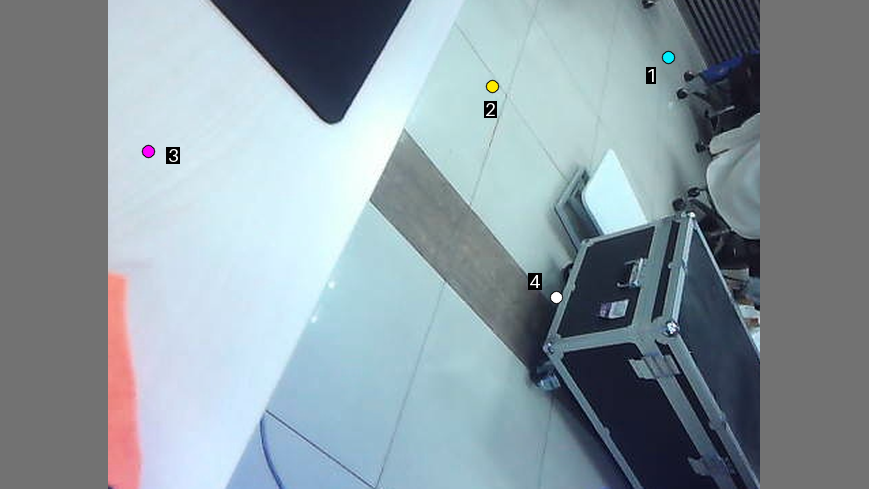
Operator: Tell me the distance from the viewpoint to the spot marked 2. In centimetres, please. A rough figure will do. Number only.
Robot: 244
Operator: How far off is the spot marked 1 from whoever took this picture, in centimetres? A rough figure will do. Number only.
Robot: 468
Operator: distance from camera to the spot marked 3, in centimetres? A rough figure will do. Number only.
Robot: 33
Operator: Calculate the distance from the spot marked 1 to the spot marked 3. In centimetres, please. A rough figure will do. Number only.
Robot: 493
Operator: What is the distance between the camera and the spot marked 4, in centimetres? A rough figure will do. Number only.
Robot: 241
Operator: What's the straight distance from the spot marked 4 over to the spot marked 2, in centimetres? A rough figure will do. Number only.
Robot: 86
